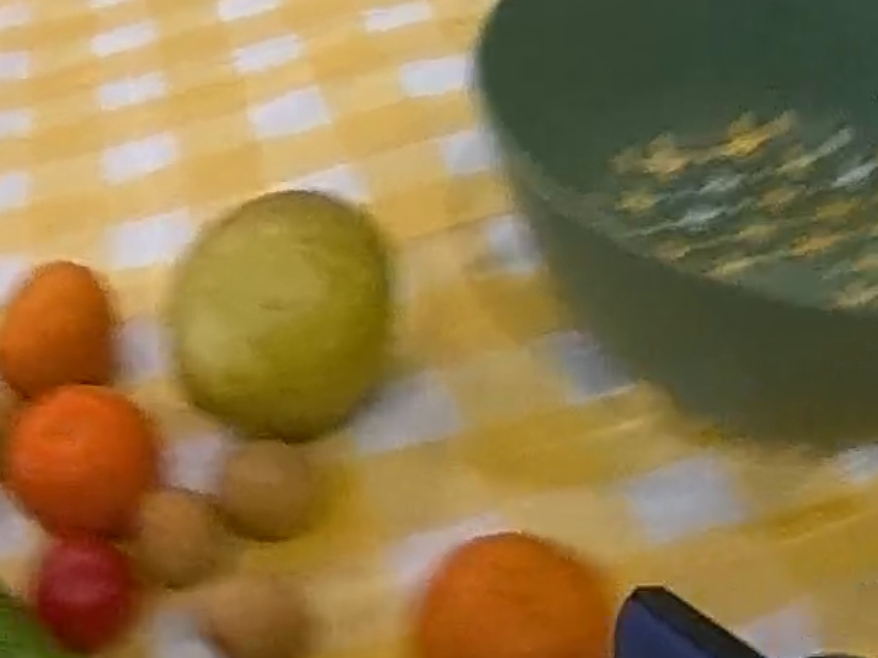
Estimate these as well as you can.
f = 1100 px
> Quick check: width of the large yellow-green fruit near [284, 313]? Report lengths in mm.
That'd be about 60 mm.
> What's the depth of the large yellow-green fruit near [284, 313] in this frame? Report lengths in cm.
Roughly 27.1 cm from the viewpoint.
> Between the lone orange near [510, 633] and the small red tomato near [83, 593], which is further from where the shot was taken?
It's the small red tomato.
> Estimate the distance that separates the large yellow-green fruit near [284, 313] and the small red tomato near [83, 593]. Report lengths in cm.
Around 8.5 cm.
